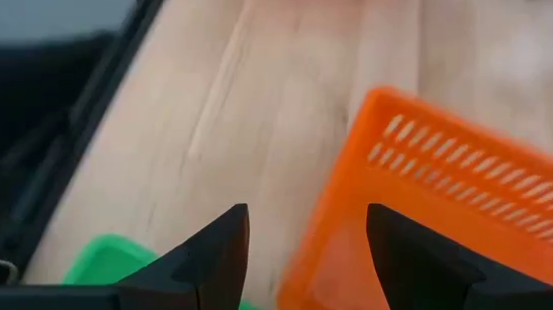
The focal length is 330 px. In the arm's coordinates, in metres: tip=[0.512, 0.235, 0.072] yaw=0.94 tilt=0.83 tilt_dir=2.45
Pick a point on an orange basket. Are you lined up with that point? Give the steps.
Orange basket: at (484, 191)
Going straight down, the gripper lands at: (293, 258)
Error right in the image ≈ 0.105 m
Error up in the image ≈ 0.034 m
Image right, in the arm's axes = (cos(yaw), sin(yaw)) = (cos(0.94), sin(0.94)) = (0.590, 0.808)
Image up, in the arm's axes = (-sin(yaw), cos(yaw)) = (-0.808, 0.590)
Move = error right · image right + error up · image up = 0.105 · (0.590, 0.808) + 0.034 · (-0.808, 0.590) = (0.034, 0.105) m
New position = tip + move = (0.512, 0.235) + (0.034, 0.105) = (0.546, 0.340) m
Distance to move = √(0.034² + 0.105²) = 0.110 m
Lined up (within 0.02 m)? 0.110 ≥ 0.02, so no
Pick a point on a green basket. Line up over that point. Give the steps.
Green basket: at (114, 256)
Going straight down, the gripper lands at: (293, 258)
Error right in the image ≈ -0.082 m
Error up in the image ≈ -0.007 m
Image right, in the arm's axes = (cos(yaw), sin(yaw)) = (cos(0.94), sin(0.94)) = (0.590, 0.808)
Image up, in the arm's axes = (-sin(yaw), cos(yaw)) = (-0.808, 0.590)
Move = error right · image right + error up · image up = -0.082 · (0.590, 0.808) + (-0.007) · (-0.808, 0.590) = (-0.043, -0.070) m
New position = tip + move = (0.512, 0.235) + (-0.043, -0.070) = (0.469, 0.165) m
Distance to move = √((-0.043)² + (-0.070)²) = 0.082 m
Already lined up (within 0.02 m)? 0.082 ≥ 0.02, so no
